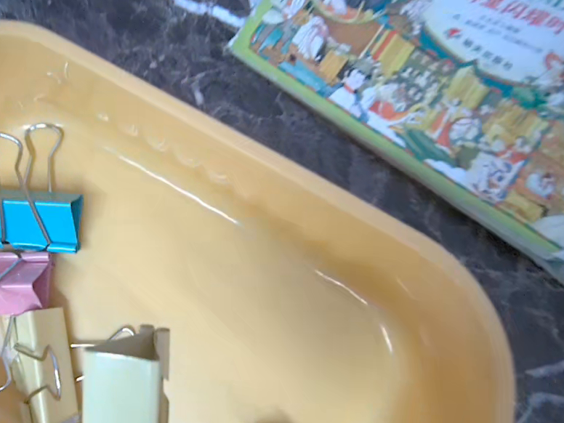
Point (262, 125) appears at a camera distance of 0.244 m.
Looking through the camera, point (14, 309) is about 0.198 m away.
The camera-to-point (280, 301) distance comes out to 0.229 m.
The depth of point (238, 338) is 0.224 m.
